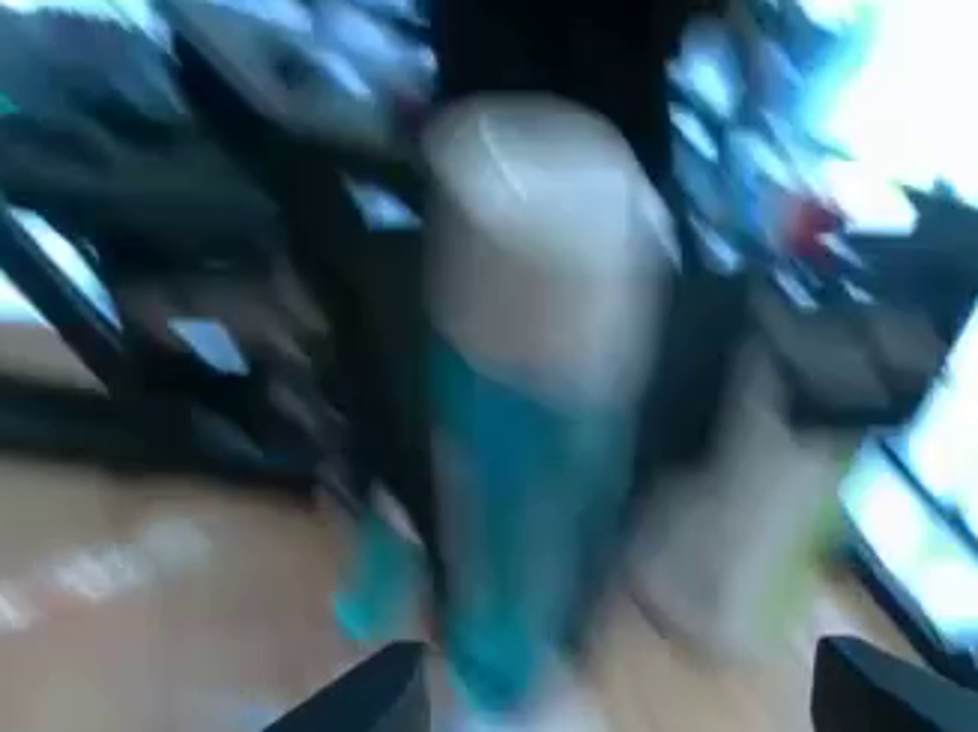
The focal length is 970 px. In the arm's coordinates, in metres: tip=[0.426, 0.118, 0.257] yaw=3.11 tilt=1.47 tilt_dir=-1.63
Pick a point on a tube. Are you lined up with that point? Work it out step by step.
Tube: pixel (521, 419)
Going straight down, the gripper lands: below the image
Gap right in the image ≈ -0.019 m
Gap up in the image ≈ 0.020 m
Image right, in the arm's axes = (cos(yaw), sin(yaw)) = (cos(3.11), sin(3.11)) = (-1.000, 0.032)
Image up, in the arm's axes = (-sin(yaw), cos(yaw)) = (-0.032, -1.000)
Move = gap right × image right + gap up × image up = -0.019 × (-1.000, 0.032) + 0.020 × (-0.032, -1.000) = (0.018, -0.021) m
Target = tip + move = (0.426, 0.118) + (0.018, -0.021) = (0.444, 0.097) m
Distance to move = √(0.018² + (-0.021)²) = 0.028 m
Lined up (within 0.02 m)? 0.028 ≥ 0.02, so no
